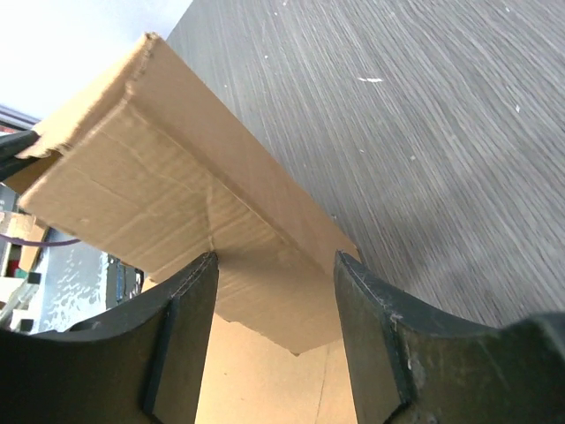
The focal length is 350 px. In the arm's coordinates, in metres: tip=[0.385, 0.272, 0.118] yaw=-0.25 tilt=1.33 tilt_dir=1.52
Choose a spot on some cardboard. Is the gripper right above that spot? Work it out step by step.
Cardboard: pixel (160, 180)
Spot straight below the gripper: (277, 258)
Error right in the picture ≈ -0.004 m
Error up in the picture ≈ 0.016 m
Picture right, in the arm's axes = (cos(yaw), sin(yaw)) = (cos(-0.25), sin(-0.25)) = (0.969, -0.247)
Picture up, in the arm's axes = (-sin(yaw), cos(yaw)) = (0.247, 0.969)
Move = error right · picture right + error up · picture up = -0.004 · (0.969, -0.247) + 0.016 · (0.247, 0.969) = (0.000, 0.016) m
Goal = tip + move = (0.385, 0.272) + (0.000, 0.016) = (0.385, 0.288) m
Length of the move = √(0.000² + 0.016²) = 0.016 m
Lined up (within 0.02 m)? 0.016 < 0.02, so yes
